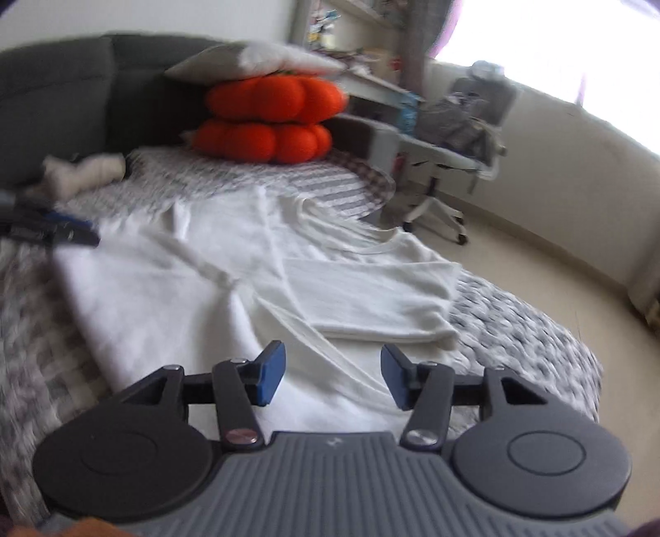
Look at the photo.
Estimate the depth separation of the point at [325, 382] relative to the point at [309, 492]. Answer in a sentence.
The depth of the point at [325, 382] exceeds that of the point at [309, 492] by 5.3 inches.

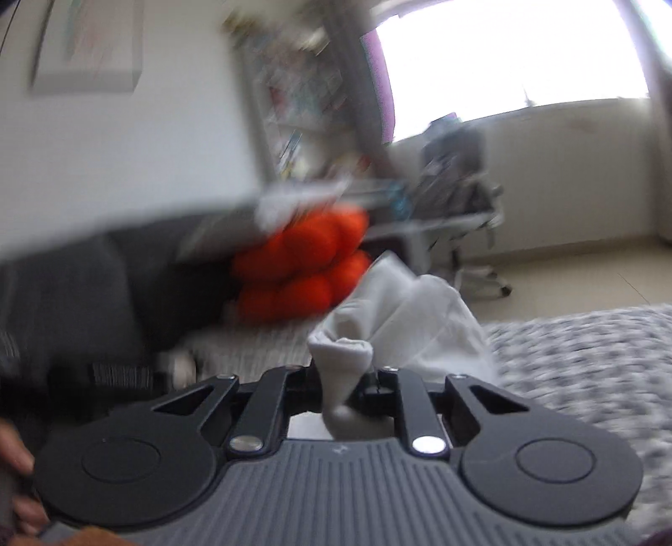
Estimate the depth separation of the point at [602, 291] relative to the point at [119, 228]. Answer in a sentence.
The depth of the point at [602, 291] exceeds that of the point at [119, 228] by 13.5 inches.

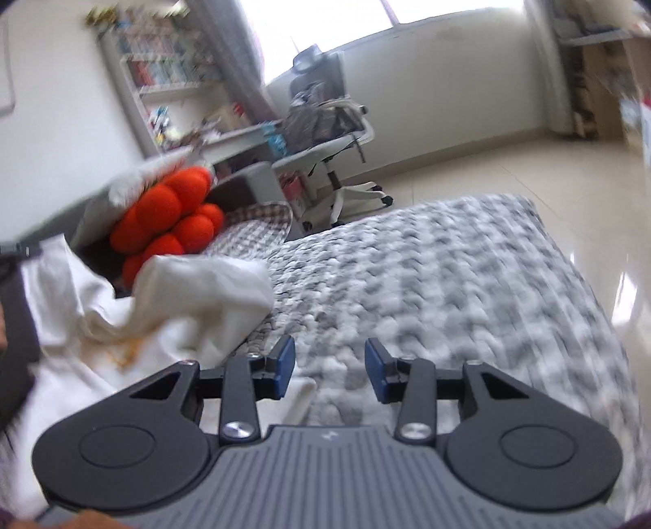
Estimate the depth separation of the point at [466, 147] relative to the point at [168, 184]. Answer in a sentence.
The depth of the point at [466, 147] exceeds that of the point at [168, 184] by 46.5 inches.

